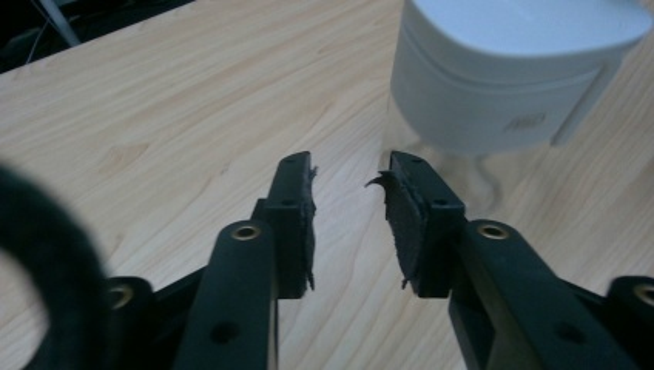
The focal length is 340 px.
The distance between the lens and the spot at pixel (403, 25) is fifteen centimetres.
Straight-line distance, the spot at pixel (482, 245) to the spot at pixel (324, 116): twenty-one centimetres.
The camera depth at the spot at pixel (338, 318) is seventeen centimetres.
